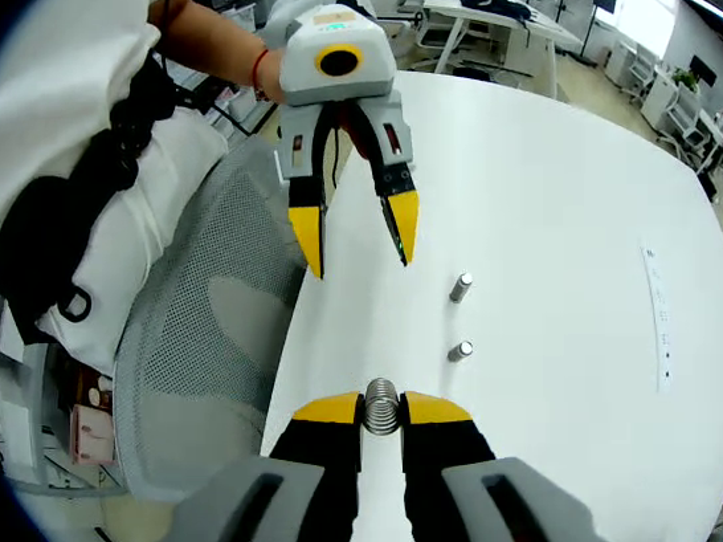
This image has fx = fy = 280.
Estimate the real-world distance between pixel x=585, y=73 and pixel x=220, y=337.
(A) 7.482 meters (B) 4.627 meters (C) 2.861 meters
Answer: (B) 4.627 meters
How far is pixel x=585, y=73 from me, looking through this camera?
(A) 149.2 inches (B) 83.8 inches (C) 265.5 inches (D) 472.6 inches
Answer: (B) 83.8 inches
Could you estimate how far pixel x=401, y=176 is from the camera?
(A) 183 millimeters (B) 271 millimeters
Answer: (A) 183 millimeters
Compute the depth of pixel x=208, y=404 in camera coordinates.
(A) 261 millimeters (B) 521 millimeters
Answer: (A) 261 millimeters
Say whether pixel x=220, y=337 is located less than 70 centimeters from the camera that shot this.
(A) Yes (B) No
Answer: (A) Yes
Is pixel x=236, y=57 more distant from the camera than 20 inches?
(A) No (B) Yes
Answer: (A) No
